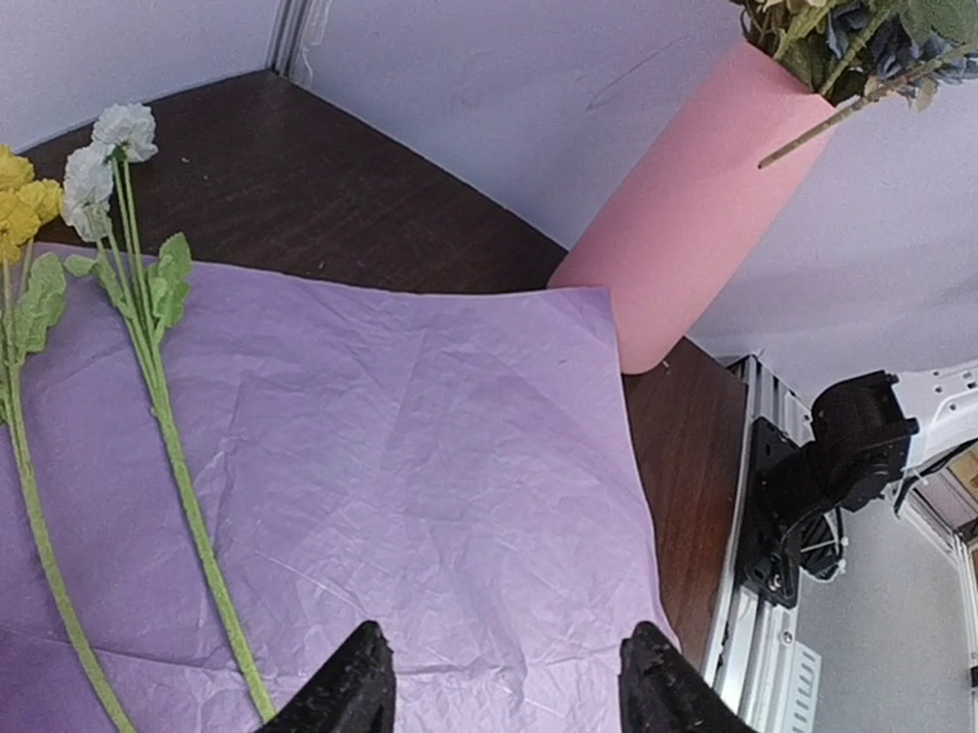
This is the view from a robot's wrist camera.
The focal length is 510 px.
Would nudging the camera leftward bring the vase closer to the middle of the view?
Options: yes | no
Answer: no
Would a rightward sideways sweep of the gripper, in the camera's view, be the direction that could clip the vase?
Options: yes | no
Answer: yes
